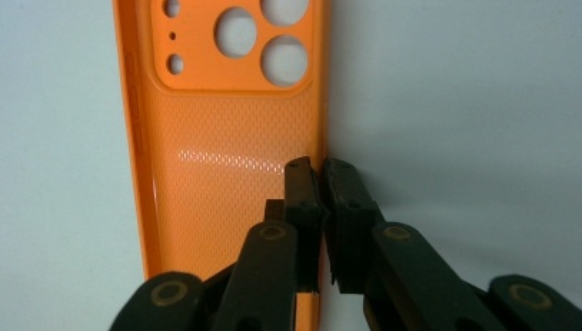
Assess if the orange phone case seen at (218, 158) is at a larger distance from the camera than point (47, 83). Answer yes or no.
Answer: no
Point (47, 83) and the orange phone case seen at (218, 158): distance in inches?
Answer: 4.1
Is point (496, 19) or point (165, 59) the nearer one?
Answer: point (496, 19)
how far away is point (80, 75) from the camera in this shot
Measure in inches.
Answer: 5.4
Where along the depth axis is point (142, 17), counting from the camera in inches?
Answer: 4.5
what depth is point (119, 248) at
Measure in inches.
Answer: 6.0
Point (80, 75) to point (119, 248), how far in inches?
Answer: 3.2
